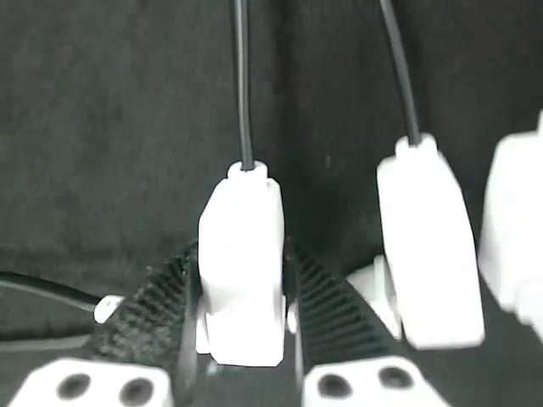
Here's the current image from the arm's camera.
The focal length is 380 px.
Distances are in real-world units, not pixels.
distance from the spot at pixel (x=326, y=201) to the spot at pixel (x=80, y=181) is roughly 7.8 centimeters
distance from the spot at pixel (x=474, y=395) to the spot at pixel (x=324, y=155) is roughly 13.0 centimeters
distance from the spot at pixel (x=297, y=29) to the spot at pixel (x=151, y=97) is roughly 4.4 centimeters
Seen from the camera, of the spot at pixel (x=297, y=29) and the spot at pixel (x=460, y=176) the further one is the spot at pixel (x=460, y=176).
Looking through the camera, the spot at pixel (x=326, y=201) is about 12.5 centimeters away.
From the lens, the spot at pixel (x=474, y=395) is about 16.4 centimeters away.
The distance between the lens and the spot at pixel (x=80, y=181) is 12.2 centimeters.
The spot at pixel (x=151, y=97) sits 10.7 centimeters from the camera.
